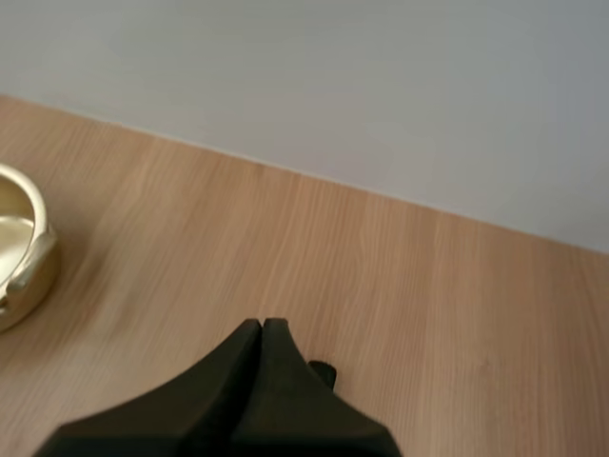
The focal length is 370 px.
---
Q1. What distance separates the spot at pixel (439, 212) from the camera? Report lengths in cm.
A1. 42.8 centimeters

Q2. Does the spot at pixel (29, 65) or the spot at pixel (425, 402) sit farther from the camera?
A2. the spot at pixel (29, 65)

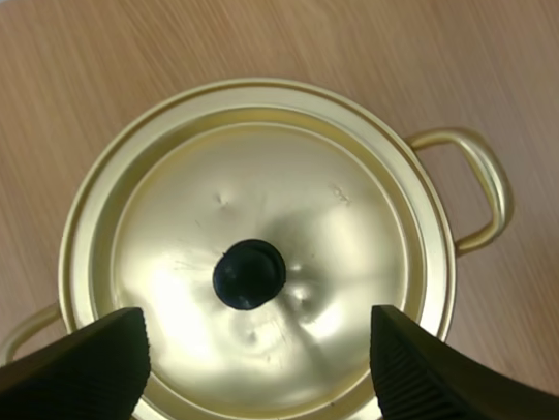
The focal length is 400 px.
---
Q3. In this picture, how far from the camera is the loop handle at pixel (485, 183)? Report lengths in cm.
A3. 15.0 centimeters

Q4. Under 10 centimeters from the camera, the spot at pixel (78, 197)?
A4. no

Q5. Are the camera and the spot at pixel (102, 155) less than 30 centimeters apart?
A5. yes

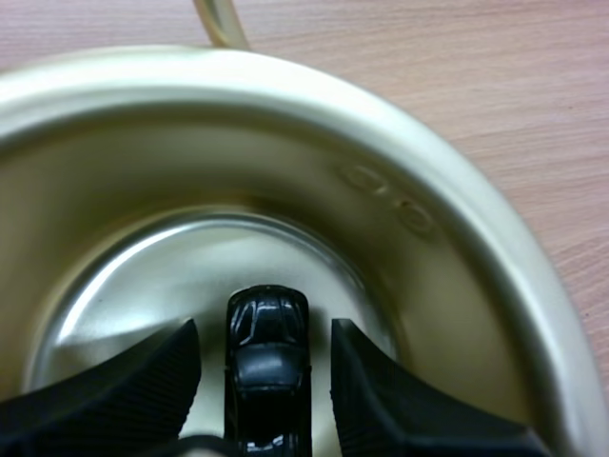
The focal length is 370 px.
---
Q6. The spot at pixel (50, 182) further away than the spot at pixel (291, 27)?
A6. no

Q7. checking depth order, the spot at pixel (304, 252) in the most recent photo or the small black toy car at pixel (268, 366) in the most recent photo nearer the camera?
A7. the small black toy car at pixel (268, 366) in the most recent photo

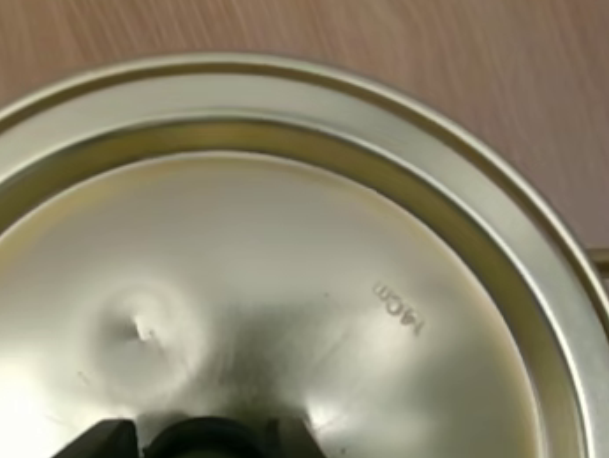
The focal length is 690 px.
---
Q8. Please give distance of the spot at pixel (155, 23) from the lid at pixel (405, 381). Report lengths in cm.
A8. 16.1 centimeters

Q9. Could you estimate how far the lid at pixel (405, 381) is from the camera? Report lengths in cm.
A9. 14.5 centimeters

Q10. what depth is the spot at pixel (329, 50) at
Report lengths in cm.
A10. 24.6 centimeters

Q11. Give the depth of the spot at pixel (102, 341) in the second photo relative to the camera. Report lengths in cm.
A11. 9.7 centimeters

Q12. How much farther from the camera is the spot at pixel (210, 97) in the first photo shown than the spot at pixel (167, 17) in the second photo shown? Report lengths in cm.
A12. 12.0 centimeters

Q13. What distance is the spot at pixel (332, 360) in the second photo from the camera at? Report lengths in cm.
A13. 17.4 centimeters

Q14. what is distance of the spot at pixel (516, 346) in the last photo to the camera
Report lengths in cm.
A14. 14.7 centimeters

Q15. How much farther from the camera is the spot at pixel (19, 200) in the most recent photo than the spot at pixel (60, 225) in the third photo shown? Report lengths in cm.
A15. 4.1 centimeters

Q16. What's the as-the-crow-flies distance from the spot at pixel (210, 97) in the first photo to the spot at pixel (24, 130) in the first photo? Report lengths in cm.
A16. 24.5 centimeters

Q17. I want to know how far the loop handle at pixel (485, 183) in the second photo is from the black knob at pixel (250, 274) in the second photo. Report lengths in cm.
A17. 9.6 centimeters

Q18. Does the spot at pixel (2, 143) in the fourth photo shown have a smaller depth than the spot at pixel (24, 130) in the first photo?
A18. yes

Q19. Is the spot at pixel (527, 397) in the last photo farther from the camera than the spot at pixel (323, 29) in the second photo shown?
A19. no

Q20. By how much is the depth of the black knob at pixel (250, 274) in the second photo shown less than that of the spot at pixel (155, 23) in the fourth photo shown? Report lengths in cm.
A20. 9.4 centimeters

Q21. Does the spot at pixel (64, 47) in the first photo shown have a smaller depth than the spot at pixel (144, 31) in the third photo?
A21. no

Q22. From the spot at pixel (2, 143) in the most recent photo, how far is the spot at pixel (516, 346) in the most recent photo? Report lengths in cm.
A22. 11.7 centimeters

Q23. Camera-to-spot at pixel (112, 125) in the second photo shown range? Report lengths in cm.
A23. 25.2 centimeters

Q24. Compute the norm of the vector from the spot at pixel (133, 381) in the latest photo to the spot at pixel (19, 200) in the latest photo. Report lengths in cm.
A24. 4.6 centimeters

